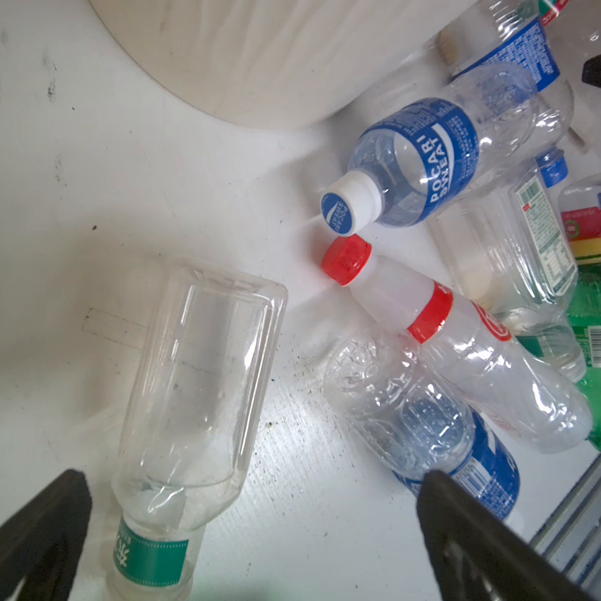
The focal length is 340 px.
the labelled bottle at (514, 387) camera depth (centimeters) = 21.2
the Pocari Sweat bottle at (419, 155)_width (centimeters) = 5.7
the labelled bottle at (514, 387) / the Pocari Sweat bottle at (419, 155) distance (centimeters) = 14.8
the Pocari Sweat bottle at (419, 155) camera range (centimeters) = 18.2
